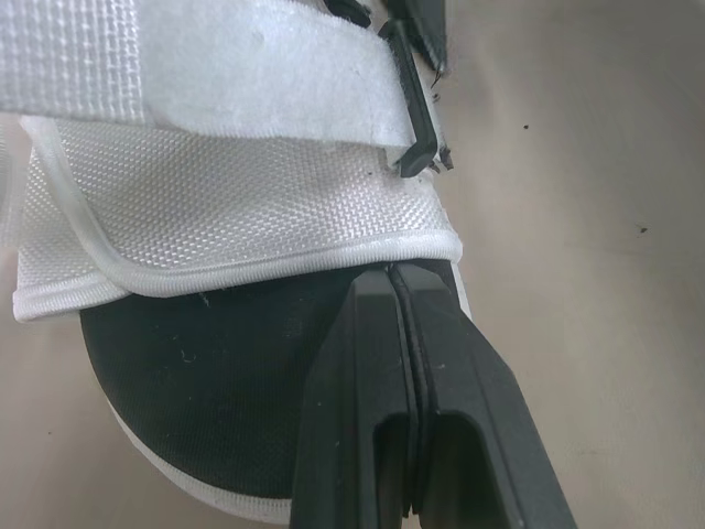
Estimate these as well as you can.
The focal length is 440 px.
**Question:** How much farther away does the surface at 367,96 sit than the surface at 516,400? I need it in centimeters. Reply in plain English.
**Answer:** Just about 2.3 centimetres.

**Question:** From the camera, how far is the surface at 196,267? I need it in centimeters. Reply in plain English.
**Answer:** Approximately 9.8 centimetres.

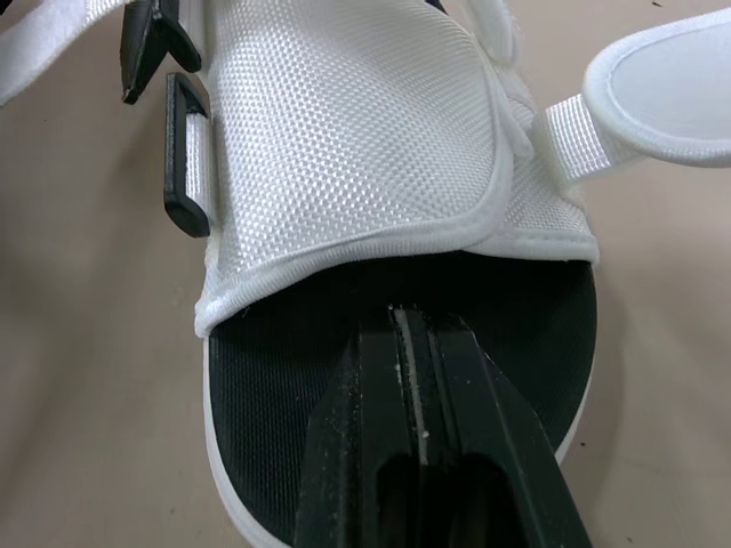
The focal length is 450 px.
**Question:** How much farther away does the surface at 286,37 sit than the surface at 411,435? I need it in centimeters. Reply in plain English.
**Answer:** Just about 4.4 centimetres.

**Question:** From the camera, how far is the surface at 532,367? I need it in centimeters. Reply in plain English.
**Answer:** Approximately 10.4 centimetres.

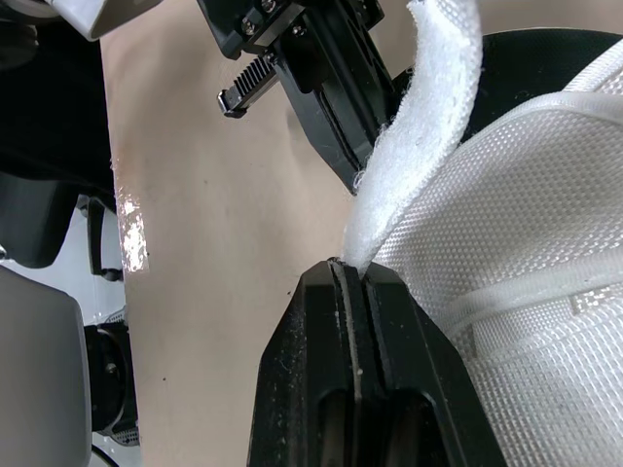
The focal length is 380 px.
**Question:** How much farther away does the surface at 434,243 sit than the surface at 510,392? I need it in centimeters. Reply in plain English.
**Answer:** Just about 2.3 centimetres.

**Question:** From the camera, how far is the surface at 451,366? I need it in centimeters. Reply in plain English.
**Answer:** Approximately 6.1 centimetres.

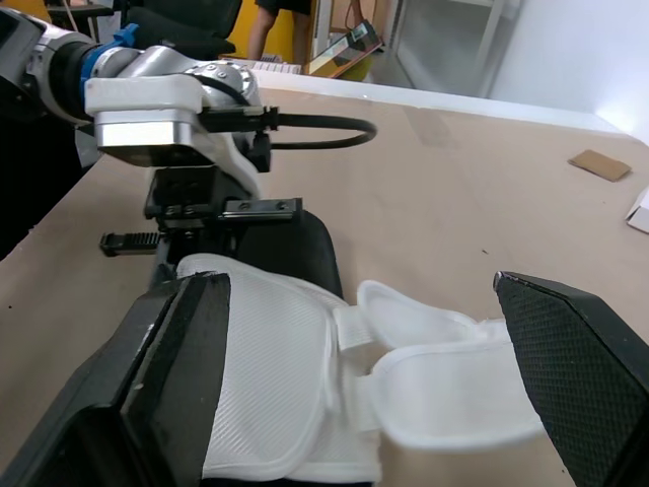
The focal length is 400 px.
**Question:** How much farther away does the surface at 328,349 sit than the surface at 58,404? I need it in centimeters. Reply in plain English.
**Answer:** Just about 13.7 centimetres.

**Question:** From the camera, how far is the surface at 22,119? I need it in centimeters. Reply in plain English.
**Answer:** Approximately 29.6 centimetres.

